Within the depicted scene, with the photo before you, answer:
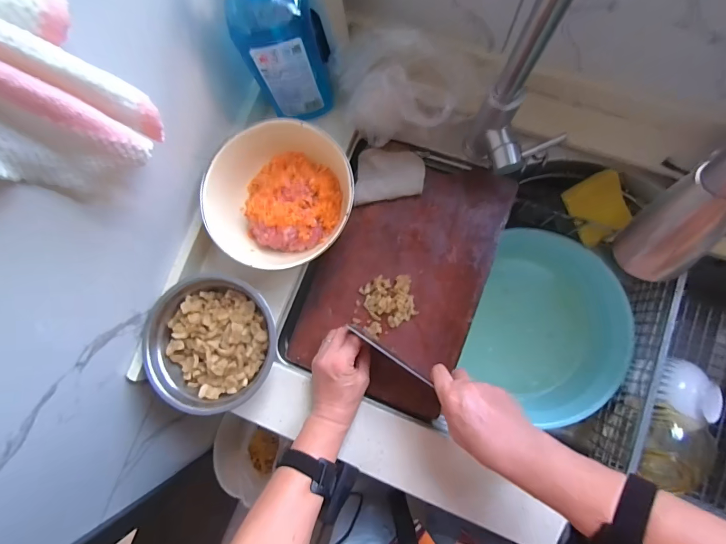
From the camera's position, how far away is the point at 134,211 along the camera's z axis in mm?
434

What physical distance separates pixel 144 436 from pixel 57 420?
0.645 feet

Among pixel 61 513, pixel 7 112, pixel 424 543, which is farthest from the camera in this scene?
pixel 61 513

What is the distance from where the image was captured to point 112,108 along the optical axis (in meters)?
0.290

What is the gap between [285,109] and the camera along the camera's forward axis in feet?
1.725

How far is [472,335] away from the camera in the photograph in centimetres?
68.4

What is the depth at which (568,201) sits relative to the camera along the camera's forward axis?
1.816 ft

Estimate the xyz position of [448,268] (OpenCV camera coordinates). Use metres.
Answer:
(0.126, -0.005, 0.528)

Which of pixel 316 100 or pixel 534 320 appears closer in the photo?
pixel 316 100

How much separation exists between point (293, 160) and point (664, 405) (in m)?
0.666

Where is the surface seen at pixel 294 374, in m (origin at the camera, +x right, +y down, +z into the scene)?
(-0.099, 0.149, 0.519)

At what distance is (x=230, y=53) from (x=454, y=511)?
66.5 centimetres

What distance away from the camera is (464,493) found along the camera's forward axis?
46.9cm

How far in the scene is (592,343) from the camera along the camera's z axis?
0.607m

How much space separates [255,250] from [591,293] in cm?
55.5

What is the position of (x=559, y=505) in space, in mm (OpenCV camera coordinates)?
(174, 207, 317)

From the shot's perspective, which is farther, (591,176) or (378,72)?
(591,176)

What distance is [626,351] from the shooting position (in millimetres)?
574

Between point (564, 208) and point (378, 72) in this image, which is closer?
point (378, 72)

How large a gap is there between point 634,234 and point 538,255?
1.284ft

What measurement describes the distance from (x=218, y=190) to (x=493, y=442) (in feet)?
1.503

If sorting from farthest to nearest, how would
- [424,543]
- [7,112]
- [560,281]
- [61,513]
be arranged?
[560,281] > [61,513] > [424,543] > [7,112]

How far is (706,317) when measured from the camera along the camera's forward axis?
2.044ft
